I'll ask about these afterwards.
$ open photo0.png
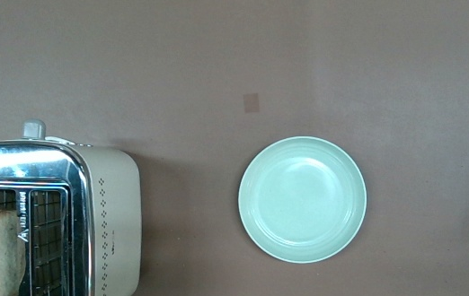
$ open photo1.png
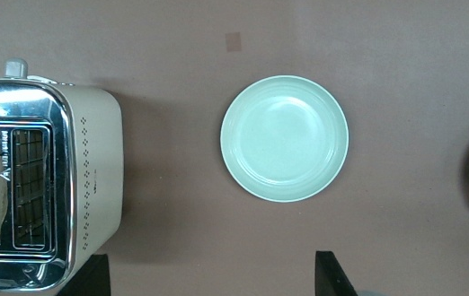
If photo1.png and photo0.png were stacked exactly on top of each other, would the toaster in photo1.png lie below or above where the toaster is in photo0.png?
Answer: above
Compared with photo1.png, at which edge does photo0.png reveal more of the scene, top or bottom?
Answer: top
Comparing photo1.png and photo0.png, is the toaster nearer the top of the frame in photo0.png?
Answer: no
